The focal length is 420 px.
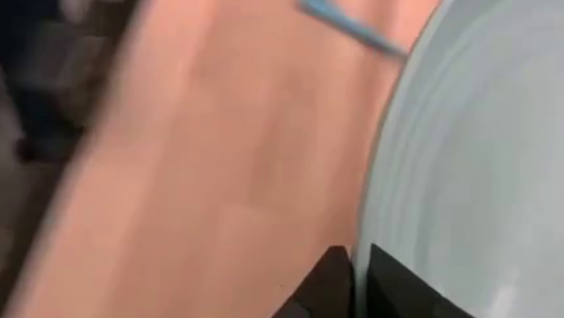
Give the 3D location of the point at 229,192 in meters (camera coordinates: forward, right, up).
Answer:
(0.284, -0.035, -0.023)

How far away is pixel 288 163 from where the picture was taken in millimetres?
299

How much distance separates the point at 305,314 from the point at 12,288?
0.241 m

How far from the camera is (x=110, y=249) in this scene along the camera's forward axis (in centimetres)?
25.8

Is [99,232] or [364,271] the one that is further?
[99,232]

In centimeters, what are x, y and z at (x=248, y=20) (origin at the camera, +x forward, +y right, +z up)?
(33.2, -2.5, 10.6)

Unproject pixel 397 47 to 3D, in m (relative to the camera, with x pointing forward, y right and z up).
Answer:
(0.353, 0.097, 0.092)

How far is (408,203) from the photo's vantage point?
0.398ft

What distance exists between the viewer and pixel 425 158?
4.87 inches

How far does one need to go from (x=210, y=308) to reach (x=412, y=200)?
0.582 feet

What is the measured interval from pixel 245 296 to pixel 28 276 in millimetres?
126

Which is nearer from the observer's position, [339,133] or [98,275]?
[98,275]

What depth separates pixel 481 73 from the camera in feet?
0.419

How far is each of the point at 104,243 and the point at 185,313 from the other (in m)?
0.065

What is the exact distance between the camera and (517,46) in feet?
0.426

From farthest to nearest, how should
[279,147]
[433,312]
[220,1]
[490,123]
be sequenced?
[220,1] → [279,147] → [490,123] → [433,312]

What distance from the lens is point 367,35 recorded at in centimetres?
35.1

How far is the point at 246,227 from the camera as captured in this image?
27.8 centimetres

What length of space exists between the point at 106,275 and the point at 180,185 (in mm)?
70

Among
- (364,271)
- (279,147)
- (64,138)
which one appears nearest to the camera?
(364,271)

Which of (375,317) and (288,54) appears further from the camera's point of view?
(288,54)

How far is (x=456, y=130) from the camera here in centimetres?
12.7

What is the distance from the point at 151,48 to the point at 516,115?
0.251 m
